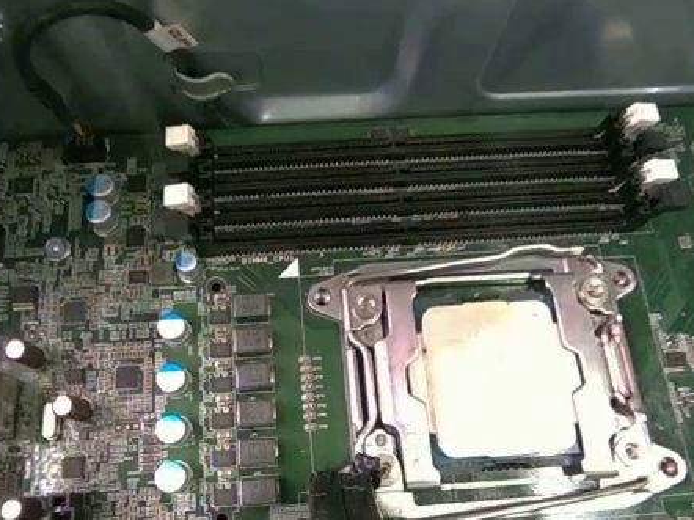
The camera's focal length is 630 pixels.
Query: Would the centre of the photo get closer to the cpu if the cpu were nudged slightly rightward?
Result: no
Query: If the cpu were pushed to the left in the image, would it end up nearer the photo's centre?
Result: yes
